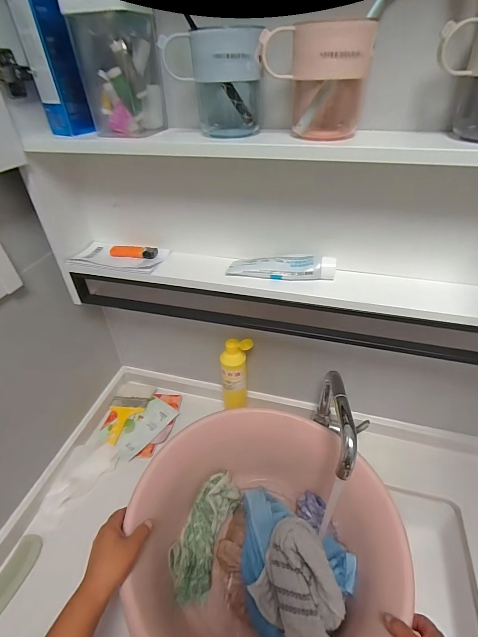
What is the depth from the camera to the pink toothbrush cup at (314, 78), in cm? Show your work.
Edge pixels: (320, 21), (320, 141)
Real size across the view ≈ 13.7 cm
Size in the image = 141 - 21 = 120 px
Focal length ≈ 330 px
Distance = focal length · real size / size in the image = 330 · 13.7 / 120 = 37.7 cm
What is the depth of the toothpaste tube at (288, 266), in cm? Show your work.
Edge pixels: (228, 268), (336, 268)
Real size across the view ≈ 16.7 cm
Size in the image = 336 - 228 = 108 px
Distance = focal length · real size / size in the image = 330 · 16.7 / 108 = 51.0 cm
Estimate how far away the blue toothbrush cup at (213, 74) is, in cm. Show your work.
Edge pixels: (215, 27), (215, 138)
Real size across the view ≈ 13.8 cm
Size in the image = 138 - 27 = 111 px
Distance = focal length · real size / size in the image = 330 · 13.8 / 111 = 41.0 cm
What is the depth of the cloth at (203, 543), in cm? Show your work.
Edge pixels: (226, 471), (178, 603)
Real size across the view ≈ 27.0 cm
Size in the image = √((226 - 178)² + (603 - 471)²) = 140 px
Distance = focal length · real size / size in the image = 330 · 27.0 / 140 = 63.6 cm
